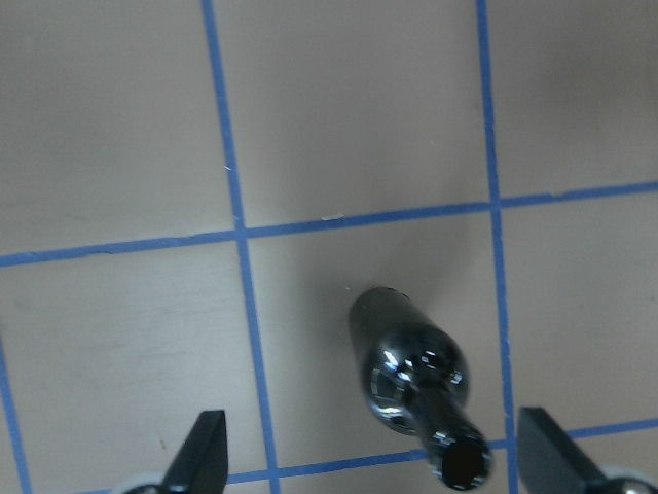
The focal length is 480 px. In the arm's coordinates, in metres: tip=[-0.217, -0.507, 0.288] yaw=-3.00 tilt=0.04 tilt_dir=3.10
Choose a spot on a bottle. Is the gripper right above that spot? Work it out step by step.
Bottle: pixel (412, 365)
Going straight down, the gripper lands at: (331, 274)
Error right in the picture: about 0.043 m
Error up in the picture: about -0.030 m
Picture right, in the arm's axes = (cos(yaw), sin(yaw)) = (cos(-3.00), sin(-3.00)) = (-0.990, -0.141)
Picture up, in the arm's axes = (-sin(yaw), cos(yaw)) = (0.141, -0.990)
Move = error right * picture right + error up * picture up = 0.043 * (-0.990, -0.141) + (-0.030) * (0.141, -0.990) = (-0.047, 0.024) m
New position = tip + move = (-0.217, -0.507) + (-0.047, 0.024) = (-0.264, -0.483) m
Distance to move = sqrt((-0.047)^2 + 0.024^2) = 0.053 m
Lined up (within 0.02 m)? 0.053 >= 0.02, so no
